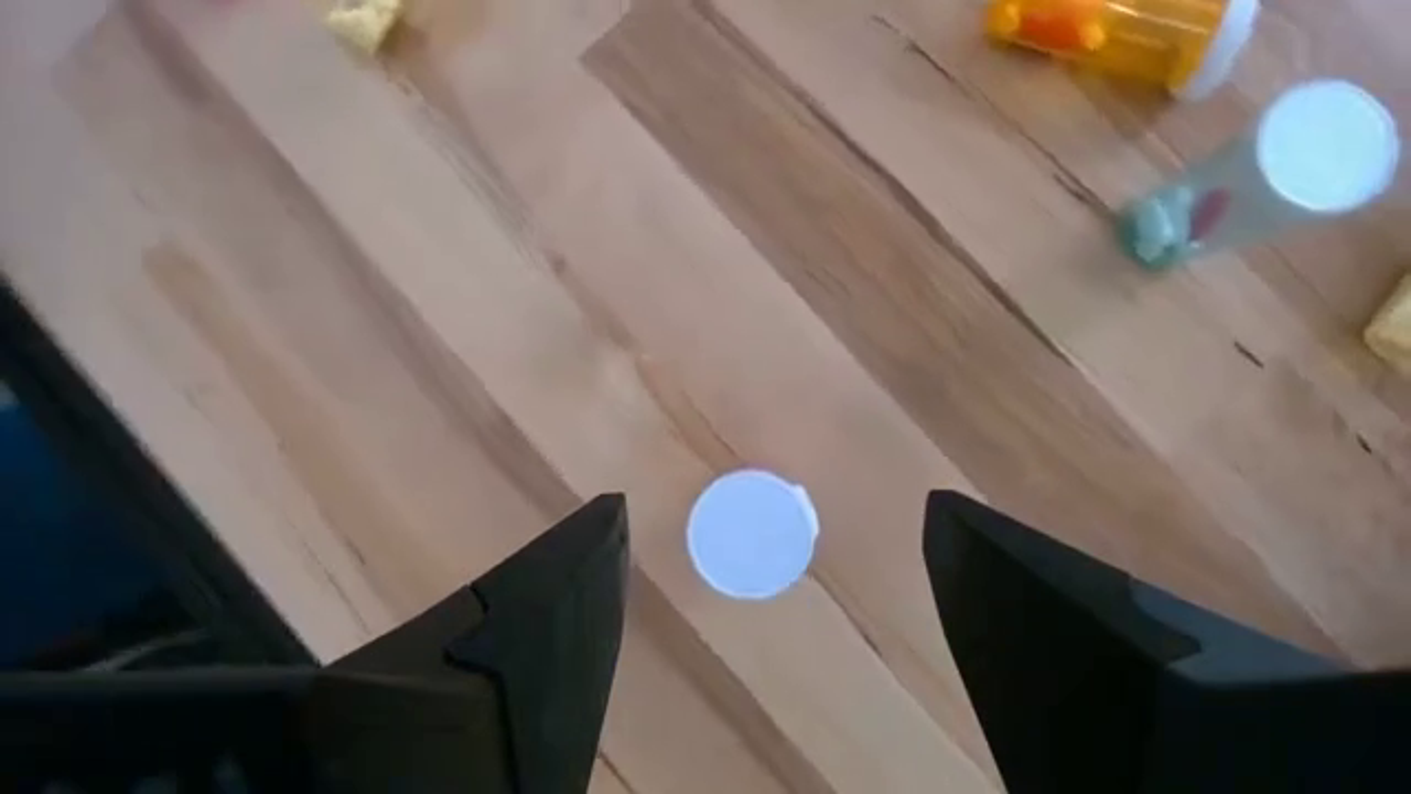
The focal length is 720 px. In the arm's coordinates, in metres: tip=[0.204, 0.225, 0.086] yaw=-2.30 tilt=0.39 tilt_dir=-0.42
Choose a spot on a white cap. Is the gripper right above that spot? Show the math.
White cap: at (752, 528)
Where the gripper would land: (792, 490)
Gap right in the picture ≈ -0.008 m
Gap up in the picture ≈ -0.008 m
Picture right, in the arm's axes = (cos(yaw), sin(yaw)) = (cos(-2.30), sin(-2.30)) = (-0.666, -0.746)
Picture up, in the arm's axes = (-sin(yaw), cos(yaw)) = (0.746, -0.666)
Move = gap right × picture right + gap up × picture up = -0.008 × (-0.666, -0.746) + (-0.008) × (0.746, -0.666) = (-0.001, 0.011) m
Goal = tip + move = (0.204, 0.225) + (-0.001, 0.011) = (0.203, 0.236) m
Distance to move = √((-0.001)² + 0.011²) = 0.011 m
Lined up (within 0.02 m)? 0.011 < 0.02, so yes
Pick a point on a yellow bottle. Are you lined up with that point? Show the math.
Yellow bottle: at (1169, 43)
Where the gripper would land: (792, 490)
Gap right in the picture ≈ 0.100 m
Gap up in the picture ≈ 0.115 m
Picture right, in the arm's axes = (cos(yaw), sin(yaw)) = (cos(-2.30), sin(-2.30)) = (-0.666, -0.746)
Picture up, in the arm's axes = (-sin(yaw), cos(yaw)) = (0.746, -0.666)
Move = gap right × picture right + gap up × picture up = 0.100 × (-0.666, -0.746) + 0.115 × (0.746, -0.666) = (0.019, -0.151) m
Goal = tip + move = (0.204, 0.225) + (0.019, -0.151) = (0.223, 0.074) m
Distance to move = √(0.019² + (-0.151)²) = 0.152 m
Lined up (within 0.02 m)? 0.152 ≥ 0.02, so no
